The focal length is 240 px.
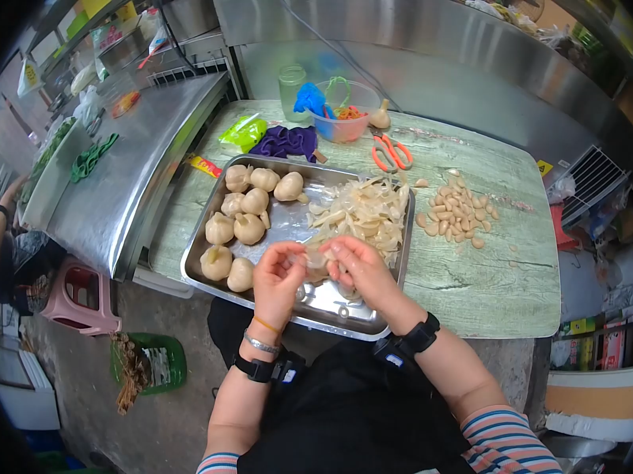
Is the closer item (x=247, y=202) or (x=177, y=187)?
(x=247, y=202)

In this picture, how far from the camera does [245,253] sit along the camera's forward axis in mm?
451

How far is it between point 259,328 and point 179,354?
31.66 inches

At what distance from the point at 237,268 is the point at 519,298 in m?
0.567

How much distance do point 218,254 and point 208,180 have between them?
229 mm

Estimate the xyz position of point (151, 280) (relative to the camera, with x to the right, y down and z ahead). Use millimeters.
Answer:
(-638, 168, 769)

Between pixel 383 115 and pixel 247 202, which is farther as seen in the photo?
pixel 383 115

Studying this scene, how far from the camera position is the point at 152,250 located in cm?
46.7

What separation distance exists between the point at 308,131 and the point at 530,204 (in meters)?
0.595

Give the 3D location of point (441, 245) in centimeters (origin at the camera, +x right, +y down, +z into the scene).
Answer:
(24.1, 1.7, 43.0)

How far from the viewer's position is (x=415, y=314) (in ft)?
0.971

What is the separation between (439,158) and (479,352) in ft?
2.764

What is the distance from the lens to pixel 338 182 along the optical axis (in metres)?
0.478

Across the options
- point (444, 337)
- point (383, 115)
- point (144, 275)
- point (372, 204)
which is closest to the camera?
point (444, 337)

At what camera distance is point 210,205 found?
458mm

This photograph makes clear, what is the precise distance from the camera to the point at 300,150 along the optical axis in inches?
20.67

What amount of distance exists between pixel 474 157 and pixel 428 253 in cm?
31.7

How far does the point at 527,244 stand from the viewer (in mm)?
407

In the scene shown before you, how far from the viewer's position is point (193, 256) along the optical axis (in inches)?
16.43

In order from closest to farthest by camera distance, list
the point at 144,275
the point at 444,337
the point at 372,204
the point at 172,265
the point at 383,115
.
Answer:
the point at 444,337 → the point at 372,204 → the point at 172,265 → the point at 383,115 → the point at 144,275

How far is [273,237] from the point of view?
1.504 feet

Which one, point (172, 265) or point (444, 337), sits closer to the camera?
point (444, 337)

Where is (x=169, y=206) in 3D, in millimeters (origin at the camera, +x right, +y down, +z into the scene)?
(-358, -72, 510)
